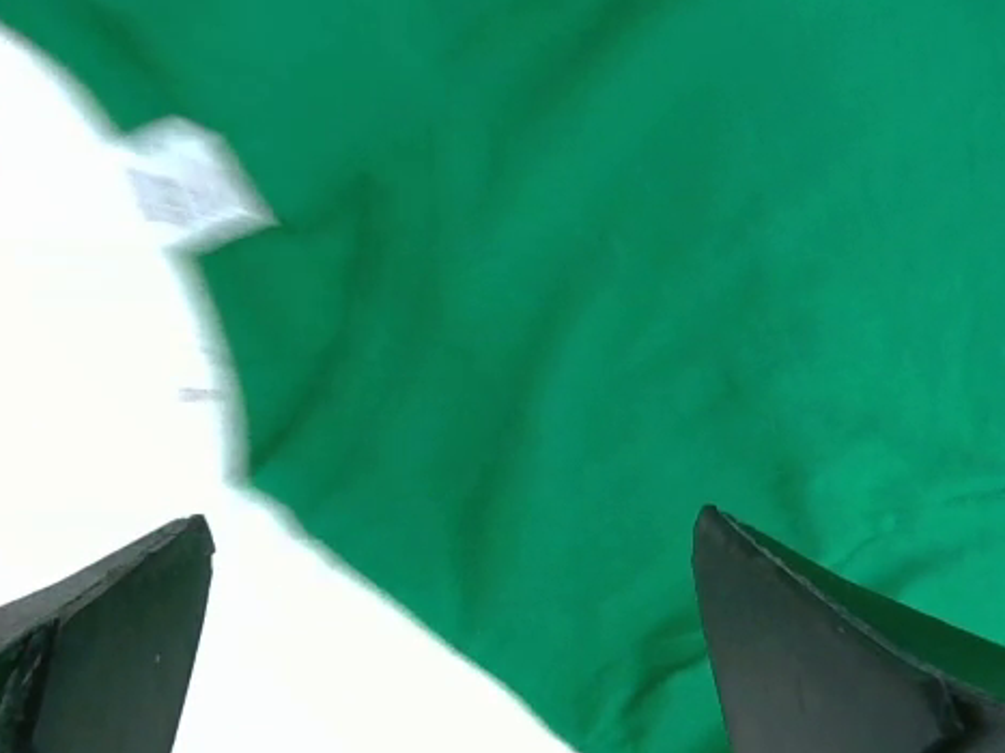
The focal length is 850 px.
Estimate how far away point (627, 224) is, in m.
0.232
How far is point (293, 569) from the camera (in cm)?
26.5
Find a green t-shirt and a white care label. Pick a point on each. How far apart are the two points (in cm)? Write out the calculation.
Green t-shirt: at (676, 211), depth ≈ 23.0 cm
White care label: at (194, 192), depth ≈ 24.5 cm
Offset across the image ≈ 13.7 cm
Depth offset = 24.5 - 23.0 = 1.5 cm
Total distance = √(offset across the image² + depth offset²) = √(13.7² + 1.5²) = 13.8 cm
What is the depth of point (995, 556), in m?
0.239
